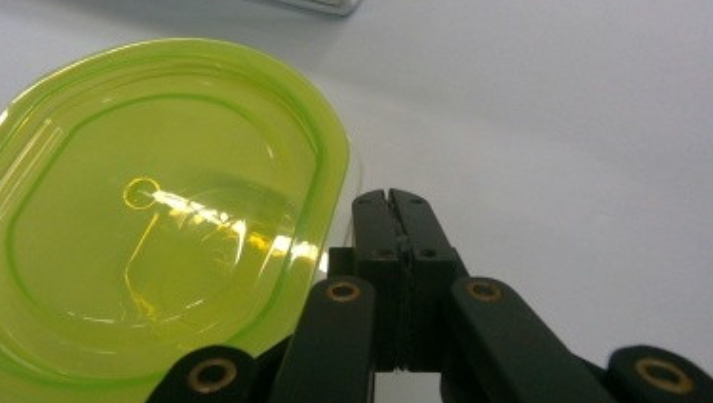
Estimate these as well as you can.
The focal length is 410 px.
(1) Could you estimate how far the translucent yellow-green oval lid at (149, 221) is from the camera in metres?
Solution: The depth is 0.163 m.
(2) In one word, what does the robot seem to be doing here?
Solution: Unclear
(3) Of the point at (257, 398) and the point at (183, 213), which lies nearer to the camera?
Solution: The point at (257, 398) is the nearer one.
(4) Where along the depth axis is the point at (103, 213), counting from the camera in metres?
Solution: 0.166 m or so.
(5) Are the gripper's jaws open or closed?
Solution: The gripper's jaws are closed together.
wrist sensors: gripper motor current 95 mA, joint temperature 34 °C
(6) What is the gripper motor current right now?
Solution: 95 mA
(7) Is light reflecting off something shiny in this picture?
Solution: Yes, there are bright reflections on a shiny plastic surface.
